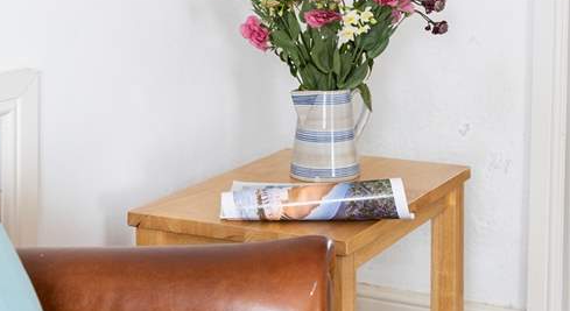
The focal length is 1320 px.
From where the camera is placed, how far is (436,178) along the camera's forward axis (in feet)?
8.30

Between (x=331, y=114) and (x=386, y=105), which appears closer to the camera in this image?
(x=331, y=114)

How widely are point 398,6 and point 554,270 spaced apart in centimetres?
87

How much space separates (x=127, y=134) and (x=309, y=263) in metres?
0.98

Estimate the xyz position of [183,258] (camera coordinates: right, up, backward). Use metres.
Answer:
(-0.12, -0.13, -1.64)

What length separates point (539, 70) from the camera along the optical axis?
292 centimetres

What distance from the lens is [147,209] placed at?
228 cm

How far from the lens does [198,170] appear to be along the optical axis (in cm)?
275

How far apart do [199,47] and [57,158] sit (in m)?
0.50

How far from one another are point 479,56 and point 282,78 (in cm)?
46

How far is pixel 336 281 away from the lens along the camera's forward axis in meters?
2.14

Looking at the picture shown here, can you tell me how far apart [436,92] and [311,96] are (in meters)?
0.73

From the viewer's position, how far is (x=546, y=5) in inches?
114

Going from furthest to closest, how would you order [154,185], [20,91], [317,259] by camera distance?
[154,185] → [20,91] → [317,259]

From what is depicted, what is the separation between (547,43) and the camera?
290 cm

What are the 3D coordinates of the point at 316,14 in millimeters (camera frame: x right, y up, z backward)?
(56, 252, -2358)

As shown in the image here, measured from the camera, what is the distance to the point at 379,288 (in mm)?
3238

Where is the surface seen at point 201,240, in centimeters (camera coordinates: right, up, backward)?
(-14, -14, -224)

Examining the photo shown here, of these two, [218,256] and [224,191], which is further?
[224,191]

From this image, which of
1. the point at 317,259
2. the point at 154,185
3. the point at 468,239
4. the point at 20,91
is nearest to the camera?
the point at 317,259

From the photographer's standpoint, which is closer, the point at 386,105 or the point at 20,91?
the point at 20,91

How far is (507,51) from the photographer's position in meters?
2.98

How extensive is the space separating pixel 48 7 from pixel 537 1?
3.80 ft
